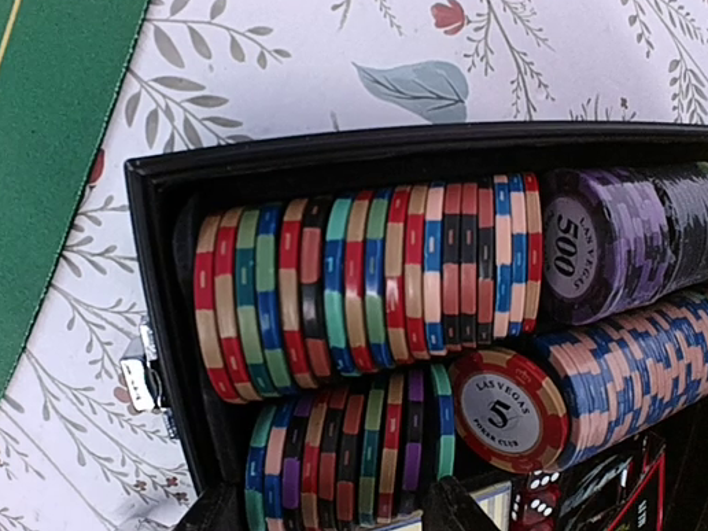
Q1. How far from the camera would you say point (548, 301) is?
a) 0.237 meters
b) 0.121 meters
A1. b)

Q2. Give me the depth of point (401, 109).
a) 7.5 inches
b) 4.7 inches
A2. b)

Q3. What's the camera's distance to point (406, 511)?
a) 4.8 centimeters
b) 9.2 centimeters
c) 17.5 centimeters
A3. b)

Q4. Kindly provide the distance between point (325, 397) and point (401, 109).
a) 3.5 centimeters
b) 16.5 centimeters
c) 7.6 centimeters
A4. c)

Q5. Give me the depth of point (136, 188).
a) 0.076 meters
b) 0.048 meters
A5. a)

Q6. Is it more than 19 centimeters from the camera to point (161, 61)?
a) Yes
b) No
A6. b)

